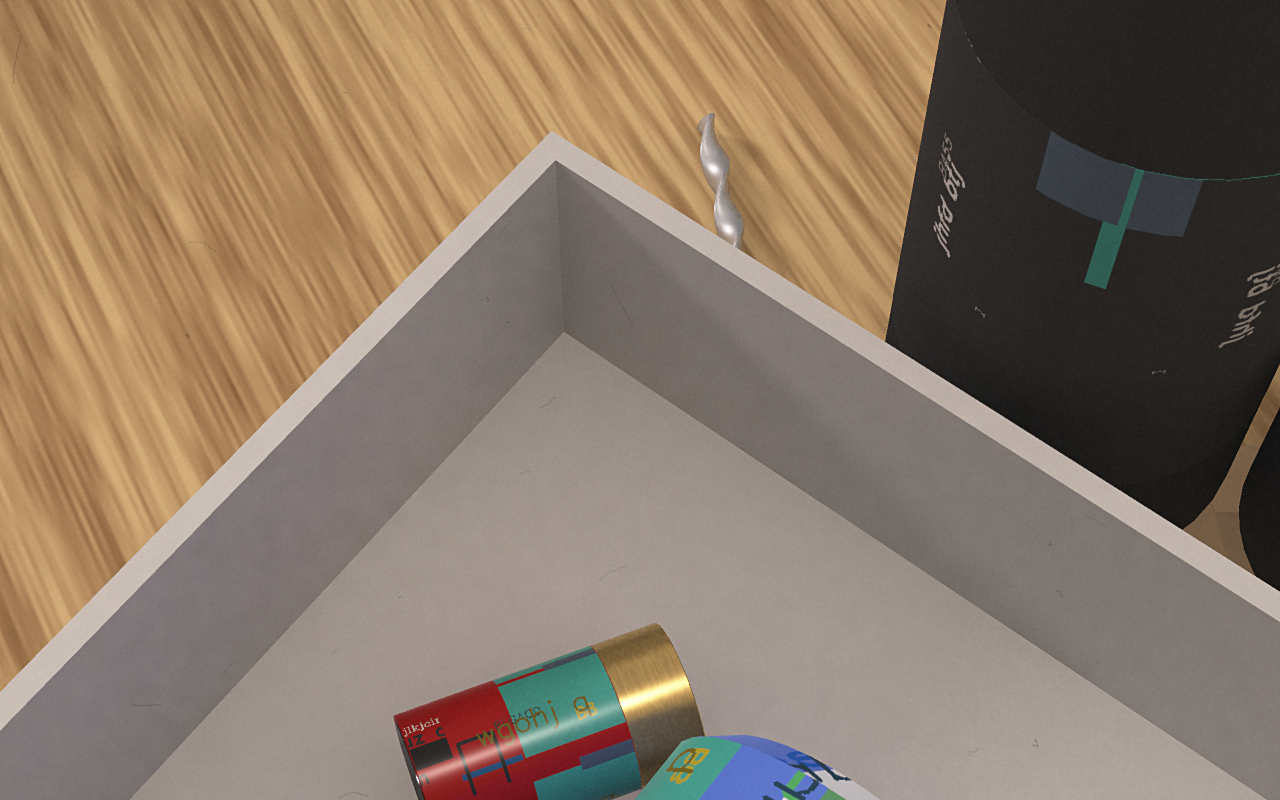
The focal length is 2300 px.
Operator: Distance from camera: which is greater, the surface at (1199, 176) or the surface at (273, 608)?
a: the surface at (273, 608)
b: the surface at (1199, 176)
Robot: a: the surface at (273, 608)
Operator: Between the surface at (719, 329) and the surface at (3, 673), how far is it?
a: 452 millimetres
b: 116 millimetres
c: 287 millimetres
d: 182 millimetres
Robot: d: 182 millimetres
Operator: The battery near (556, 726): more than 1000 millimetres from the lens or not?
a: No
b: Yes
Robot: a: No
Operator: So which is further, the surface at (3, 673) or the surface at (34, 676)?
a: the surface at (3, 673)
b: the surface at (34, 676)
Robot: a: the surface at (3, 673)
Operator: Order the surface at (719, 329) and the surface at (1183, 152) by distance to the camera: which is closest?
a: the surface at (1183, 152)
b: the surface at (719, 329)
Robot: a: the surface at (1183, 152)
Operator: How far is the battery near (556, 726) away from the surface at (1079, 254)?
a: 47 millimetres
b: 69 millimetres
c: 147 millimetres
d: 101 millimetres
Robot: c: 147 millimetres
Operator: how far is it the surface at (273, 608) to the surface at (34, 676)
a: 79 millimetres
b: 53 millimetres
c: 118 millimetres
Robot: a: 79 millimetres
Operator: Camera-to-surface at (1079, 254) range?
a: 958 millimetres
b: 1421 millimetres
c: 646 millimetres
d: 435 millimetres
Robot: d: 435 millimetres
